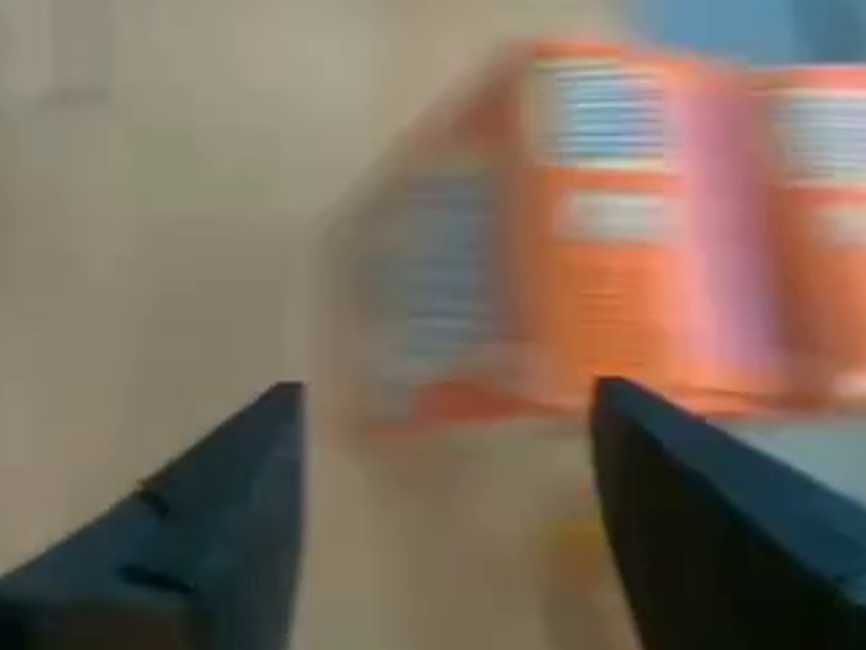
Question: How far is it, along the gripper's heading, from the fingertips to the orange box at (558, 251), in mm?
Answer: That'd be 59 millimetres.

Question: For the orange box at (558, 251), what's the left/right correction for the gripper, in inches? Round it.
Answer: From here, 1 inch to the right.

